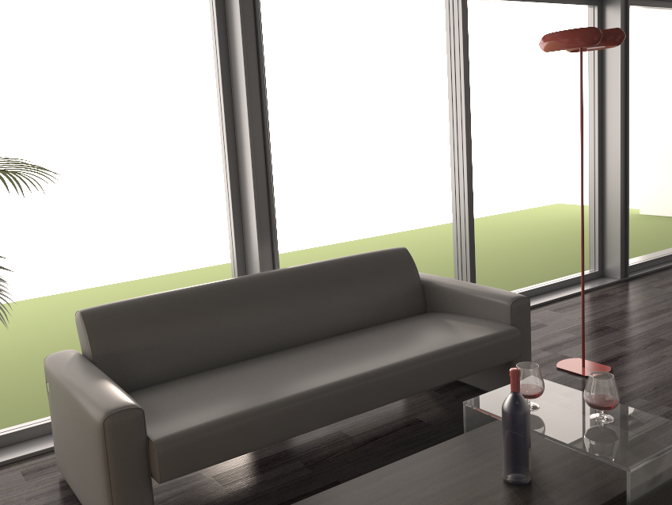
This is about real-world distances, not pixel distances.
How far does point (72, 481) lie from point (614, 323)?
347 cm

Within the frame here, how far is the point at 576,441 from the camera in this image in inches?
91.2

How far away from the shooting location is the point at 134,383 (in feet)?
9.56

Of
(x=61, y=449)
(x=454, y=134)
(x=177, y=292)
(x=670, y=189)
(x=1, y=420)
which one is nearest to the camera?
(x=61, y=449)

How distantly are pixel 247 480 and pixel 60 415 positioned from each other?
30.9 inches

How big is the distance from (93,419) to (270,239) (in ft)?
5.47

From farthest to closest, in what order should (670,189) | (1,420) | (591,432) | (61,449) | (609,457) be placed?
(670,189) > (1,420) > (61,449) > (591,432) > (609,457)

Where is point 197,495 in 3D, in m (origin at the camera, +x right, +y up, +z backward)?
(-0.55, -0.96, -2.78)

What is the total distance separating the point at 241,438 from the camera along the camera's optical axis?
2.50 meters

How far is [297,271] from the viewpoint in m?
3.47

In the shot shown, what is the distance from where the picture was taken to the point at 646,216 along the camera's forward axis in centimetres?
882

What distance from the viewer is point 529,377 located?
99.6 inches

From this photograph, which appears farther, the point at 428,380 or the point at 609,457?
the point at 428,380

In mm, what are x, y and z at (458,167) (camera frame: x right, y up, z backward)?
(828, 573, -4753)

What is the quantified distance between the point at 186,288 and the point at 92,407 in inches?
35.1

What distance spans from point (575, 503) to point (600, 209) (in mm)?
3997

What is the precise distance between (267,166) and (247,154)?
125mm

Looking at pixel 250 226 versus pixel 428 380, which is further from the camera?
pixel 250 226

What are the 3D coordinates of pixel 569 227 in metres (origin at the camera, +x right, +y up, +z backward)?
(2.75, 0.29, -8.35)

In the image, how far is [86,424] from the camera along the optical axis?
2390 millimetres

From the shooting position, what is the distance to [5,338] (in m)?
5.10

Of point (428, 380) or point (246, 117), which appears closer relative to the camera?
point (428, 380)

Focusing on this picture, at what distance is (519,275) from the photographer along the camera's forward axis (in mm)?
6131
